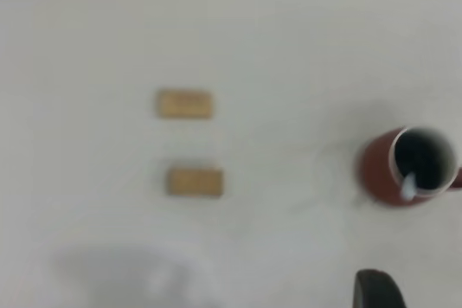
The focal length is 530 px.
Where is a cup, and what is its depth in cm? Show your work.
Location: (422, 152)
Edge pixels: (361, 181), (455, 150)
Span in pixels = sqrt((455 - 361)^2 + (181 - 150)^2) = 99 px
Actual span: about 11.3 cm
Depth = focal length * actual span / span in pixels = 530 * 11.3 / 99 = 60.5 cm
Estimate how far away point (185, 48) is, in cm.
63.7
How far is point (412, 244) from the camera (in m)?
0.649
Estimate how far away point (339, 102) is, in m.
0.662
